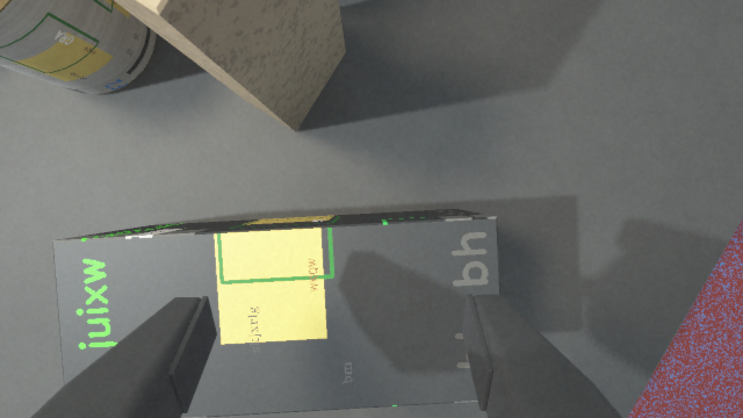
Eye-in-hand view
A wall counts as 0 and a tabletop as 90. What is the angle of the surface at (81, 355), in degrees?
90 deg
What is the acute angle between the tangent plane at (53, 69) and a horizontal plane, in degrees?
90 deg
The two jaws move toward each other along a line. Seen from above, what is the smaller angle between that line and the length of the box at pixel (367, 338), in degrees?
3 deg
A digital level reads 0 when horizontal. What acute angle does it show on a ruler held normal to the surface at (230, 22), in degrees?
0 deg
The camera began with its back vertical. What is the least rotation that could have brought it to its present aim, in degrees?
88 deg
